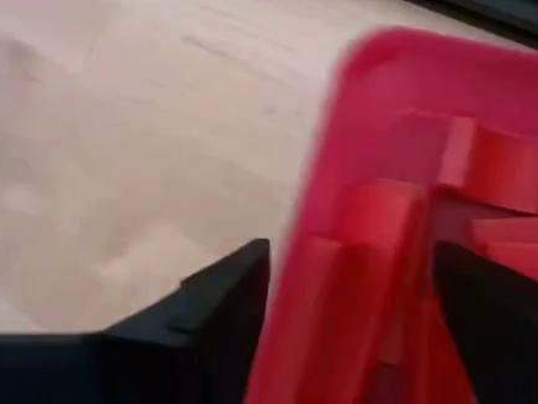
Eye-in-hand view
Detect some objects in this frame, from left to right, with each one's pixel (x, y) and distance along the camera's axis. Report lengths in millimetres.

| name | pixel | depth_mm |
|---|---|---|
| red block | [373, 212] | 154 |
| red block | [436, 373] | 149 |

